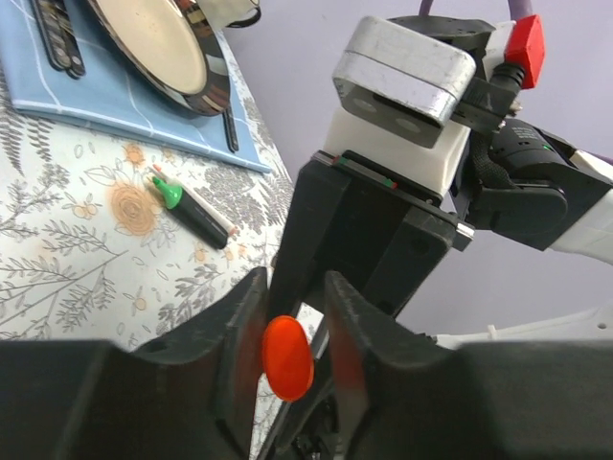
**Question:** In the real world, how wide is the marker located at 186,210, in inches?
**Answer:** Approx. 0.9 inches.

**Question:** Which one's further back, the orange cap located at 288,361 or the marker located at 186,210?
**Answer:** The marker.

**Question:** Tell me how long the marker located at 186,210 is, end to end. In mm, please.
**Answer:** Approx. 96 millimeters.

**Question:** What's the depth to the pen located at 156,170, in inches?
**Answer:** Approx. 13.2 inches.

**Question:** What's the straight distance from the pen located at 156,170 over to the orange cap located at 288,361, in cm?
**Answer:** Approx. 26.5 centimeters.

